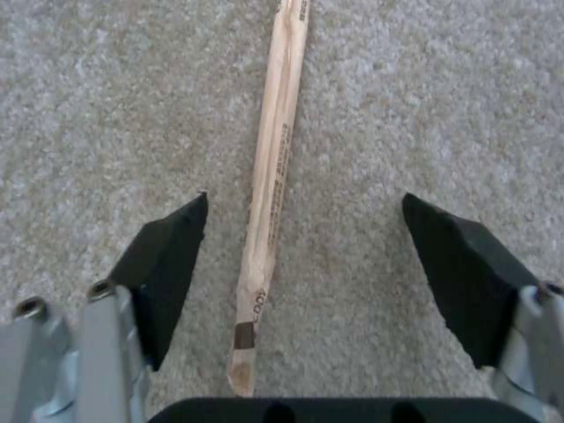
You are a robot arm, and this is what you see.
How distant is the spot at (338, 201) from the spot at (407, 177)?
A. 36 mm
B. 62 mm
A
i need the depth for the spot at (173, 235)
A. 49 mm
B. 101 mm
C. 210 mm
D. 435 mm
B
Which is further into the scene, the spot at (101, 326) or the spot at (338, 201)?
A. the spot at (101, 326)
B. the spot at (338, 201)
B
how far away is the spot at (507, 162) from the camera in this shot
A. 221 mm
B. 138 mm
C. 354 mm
B
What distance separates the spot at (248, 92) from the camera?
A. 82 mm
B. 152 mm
B
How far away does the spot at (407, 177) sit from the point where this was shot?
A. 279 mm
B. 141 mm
B
